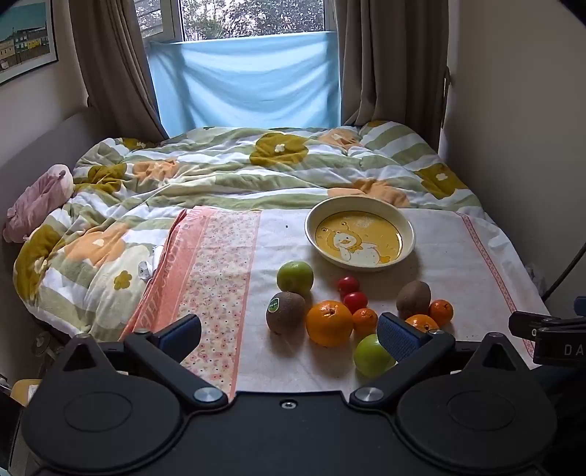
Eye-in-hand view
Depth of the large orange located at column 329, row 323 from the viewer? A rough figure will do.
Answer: ~13 in
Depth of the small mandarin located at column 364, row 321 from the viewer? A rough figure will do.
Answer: ~14 in
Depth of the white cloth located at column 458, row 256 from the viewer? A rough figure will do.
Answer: ~18 in
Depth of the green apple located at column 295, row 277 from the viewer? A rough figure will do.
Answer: ~15 in
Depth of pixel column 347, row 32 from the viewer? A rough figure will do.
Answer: ~39 in
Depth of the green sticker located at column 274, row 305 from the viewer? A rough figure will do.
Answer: ~14 in
